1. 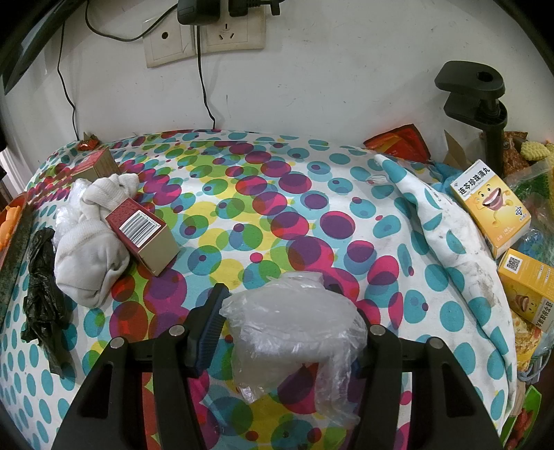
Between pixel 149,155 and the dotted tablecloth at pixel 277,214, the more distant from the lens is pixel 149,155.
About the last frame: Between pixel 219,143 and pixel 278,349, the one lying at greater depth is pixel 219,143.
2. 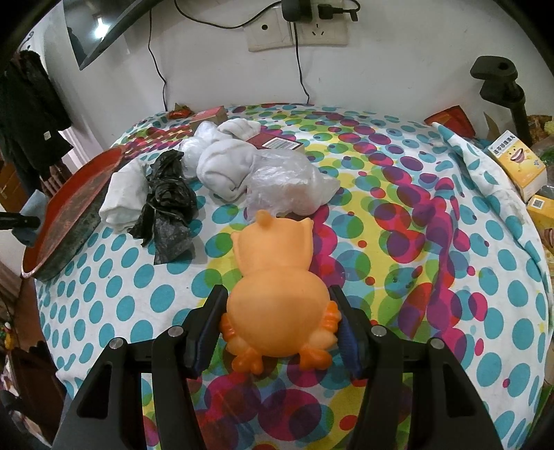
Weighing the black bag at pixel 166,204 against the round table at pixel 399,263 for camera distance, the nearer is the round table.
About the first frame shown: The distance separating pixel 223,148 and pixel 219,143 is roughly 18 mm.
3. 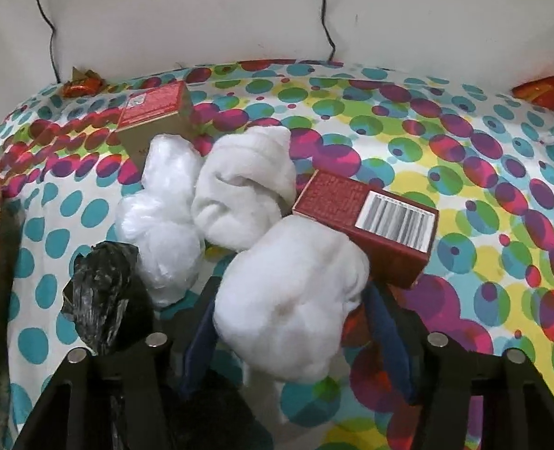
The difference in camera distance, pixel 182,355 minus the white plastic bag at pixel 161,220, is -46 mm.
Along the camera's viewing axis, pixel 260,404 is 105 mm out.
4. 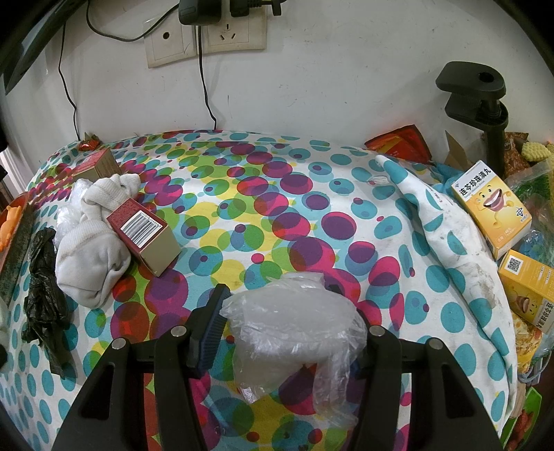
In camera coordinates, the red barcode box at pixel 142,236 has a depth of 118 mm.
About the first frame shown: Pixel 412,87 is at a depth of 166 mm.
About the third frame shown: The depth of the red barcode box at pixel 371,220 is 114 mm.
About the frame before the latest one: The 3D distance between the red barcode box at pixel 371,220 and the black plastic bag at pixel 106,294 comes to 108 mm.
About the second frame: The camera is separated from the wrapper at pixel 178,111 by 417 mm.
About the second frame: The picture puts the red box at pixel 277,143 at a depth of 193 mm.
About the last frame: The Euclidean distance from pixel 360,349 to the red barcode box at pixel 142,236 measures 136 mm.
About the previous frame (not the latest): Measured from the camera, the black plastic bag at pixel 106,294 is 90 mm away.
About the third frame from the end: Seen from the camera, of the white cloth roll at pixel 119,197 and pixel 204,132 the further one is pixel 204,132.
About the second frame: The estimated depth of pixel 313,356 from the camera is 77 mm.
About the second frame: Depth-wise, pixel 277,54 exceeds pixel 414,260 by 142 mm.
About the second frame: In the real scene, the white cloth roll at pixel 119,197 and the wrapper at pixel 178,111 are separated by 364 mm, point to point.
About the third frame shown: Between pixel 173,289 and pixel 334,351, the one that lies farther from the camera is pixel 173,289.
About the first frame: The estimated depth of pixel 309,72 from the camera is 188 mm.
